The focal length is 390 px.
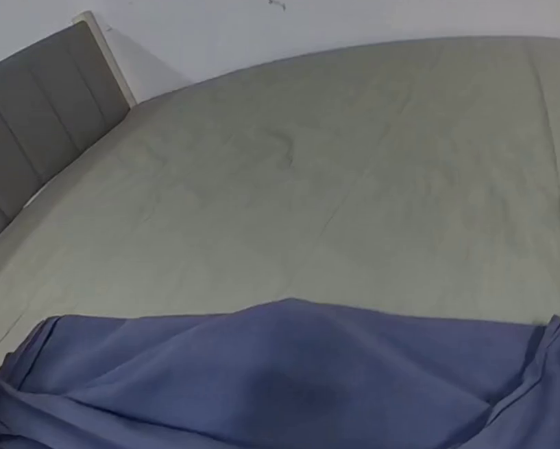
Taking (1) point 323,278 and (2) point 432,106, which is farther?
(2) point 432,106

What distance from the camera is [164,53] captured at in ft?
3.849

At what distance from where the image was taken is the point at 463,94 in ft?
1.865

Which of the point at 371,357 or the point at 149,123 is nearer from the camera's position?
the point at 371,357

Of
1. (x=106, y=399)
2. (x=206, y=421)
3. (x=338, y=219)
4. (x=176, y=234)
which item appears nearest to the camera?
(x=206, y=421)

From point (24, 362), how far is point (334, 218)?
35.5cm

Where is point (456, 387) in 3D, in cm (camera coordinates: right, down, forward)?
(10.5, 9.0, 19.8)

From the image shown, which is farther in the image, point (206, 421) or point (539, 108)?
point (539, 108)

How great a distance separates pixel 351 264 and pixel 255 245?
106 millimetres

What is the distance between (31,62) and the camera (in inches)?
34.81

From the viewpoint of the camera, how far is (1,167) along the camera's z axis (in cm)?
78.8

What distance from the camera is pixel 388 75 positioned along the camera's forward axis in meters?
0.715

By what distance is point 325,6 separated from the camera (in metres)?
0.983

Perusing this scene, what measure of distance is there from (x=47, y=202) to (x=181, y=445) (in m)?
0.738

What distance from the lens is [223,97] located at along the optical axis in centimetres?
90.2

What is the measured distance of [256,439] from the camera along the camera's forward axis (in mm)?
201

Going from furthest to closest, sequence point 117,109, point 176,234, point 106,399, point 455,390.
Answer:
point 117,109 → point 176,234 → point 106,399 → point 455,390

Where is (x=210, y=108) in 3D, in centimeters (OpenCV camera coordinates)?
(-15.5, -26.9, 86.7)

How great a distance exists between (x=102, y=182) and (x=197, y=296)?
1.542 feet

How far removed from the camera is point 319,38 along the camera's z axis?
1.044m

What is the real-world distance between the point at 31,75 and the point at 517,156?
1.095 metres

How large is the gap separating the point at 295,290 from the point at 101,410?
18.4cm

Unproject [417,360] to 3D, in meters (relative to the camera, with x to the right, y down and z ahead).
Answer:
(0.086, 0.081, 0.221)
